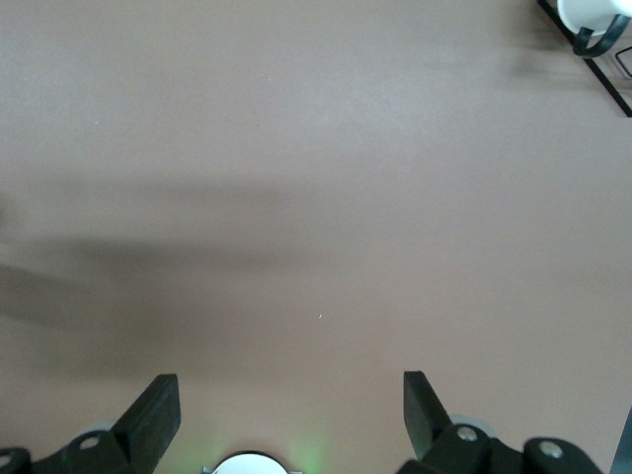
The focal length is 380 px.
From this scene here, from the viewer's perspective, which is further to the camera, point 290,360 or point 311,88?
point 290,360

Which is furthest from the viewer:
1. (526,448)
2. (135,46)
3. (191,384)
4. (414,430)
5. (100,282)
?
(191,384)

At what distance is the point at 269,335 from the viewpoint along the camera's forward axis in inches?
24.84

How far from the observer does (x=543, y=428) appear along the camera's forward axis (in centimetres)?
68.8

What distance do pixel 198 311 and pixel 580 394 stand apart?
67.8 centimetres

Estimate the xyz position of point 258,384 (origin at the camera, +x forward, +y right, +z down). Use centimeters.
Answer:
(65.4, -10.3, 25.1)

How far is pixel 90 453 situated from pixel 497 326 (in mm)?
650

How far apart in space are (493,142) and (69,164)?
62.1cm

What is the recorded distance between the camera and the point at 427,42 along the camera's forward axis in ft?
1.709

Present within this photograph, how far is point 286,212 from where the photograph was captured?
57.9 cm

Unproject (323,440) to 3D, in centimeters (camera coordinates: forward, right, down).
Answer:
(68.6, 0.9, 36.6)

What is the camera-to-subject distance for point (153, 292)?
0.608m

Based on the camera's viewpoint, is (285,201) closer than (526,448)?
No

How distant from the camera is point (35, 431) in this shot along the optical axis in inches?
26.39

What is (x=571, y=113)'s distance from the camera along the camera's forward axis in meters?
0.548

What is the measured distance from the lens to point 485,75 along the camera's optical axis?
533 millimetres

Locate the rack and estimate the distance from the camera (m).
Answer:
(609,88), 0.536 m

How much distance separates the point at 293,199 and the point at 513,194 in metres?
0.332
